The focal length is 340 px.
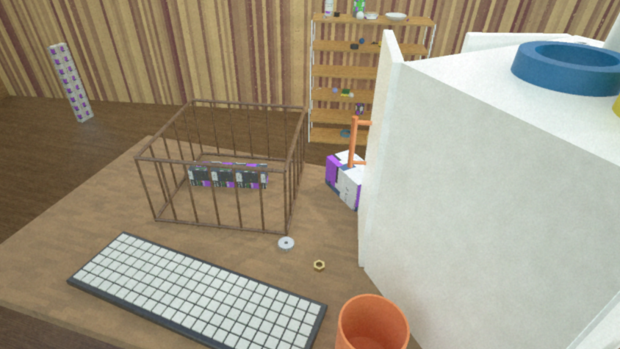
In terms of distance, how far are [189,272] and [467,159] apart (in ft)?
1.584

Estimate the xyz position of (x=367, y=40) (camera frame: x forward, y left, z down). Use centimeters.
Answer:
(272.5, -45.5, -106.4)

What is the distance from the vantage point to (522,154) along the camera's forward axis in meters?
0.299

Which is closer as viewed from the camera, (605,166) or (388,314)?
(605,166)

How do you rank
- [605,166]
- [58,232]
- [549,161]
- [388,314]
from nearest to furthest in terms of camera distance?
[605,166] → [549,161] → [388,314] → [58,232]

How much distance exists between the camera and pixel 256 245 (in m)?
0.674

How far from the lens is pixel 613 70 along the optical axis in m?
0.326

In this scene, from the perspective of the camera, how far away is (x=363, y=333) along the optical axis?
520mm

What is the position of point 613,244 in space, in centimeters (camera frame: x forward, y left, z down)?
(25.3, -22.0, 5.1)

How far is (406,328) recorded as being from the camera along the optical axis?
1.412 ft

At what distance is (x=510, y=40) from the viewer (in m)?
0.528

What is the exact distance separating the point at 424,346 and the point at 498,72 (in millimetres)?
391

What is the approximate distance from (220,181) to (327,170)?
257mm

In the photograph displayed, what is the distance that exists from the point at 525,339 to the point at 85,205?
2.733 ft

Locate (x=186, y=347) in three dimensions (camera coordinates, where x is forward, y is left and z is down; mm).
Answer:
(508, 185, 259)

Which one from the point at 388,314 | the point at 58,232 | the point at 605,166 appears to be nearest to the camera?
the point at 605,166

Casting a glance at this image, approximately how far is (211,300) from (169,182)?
1.249ft

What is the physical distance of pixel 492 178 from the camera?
1.091 ft

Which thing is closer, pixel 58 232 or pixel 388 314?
pixel 388 314

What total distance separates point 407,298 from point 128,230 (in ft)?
1.823

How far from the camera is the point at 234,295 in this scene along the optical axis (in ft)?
1.855

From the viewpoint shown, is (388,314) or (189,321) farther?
(189,321)

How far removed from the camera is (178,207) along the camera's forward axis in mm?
759
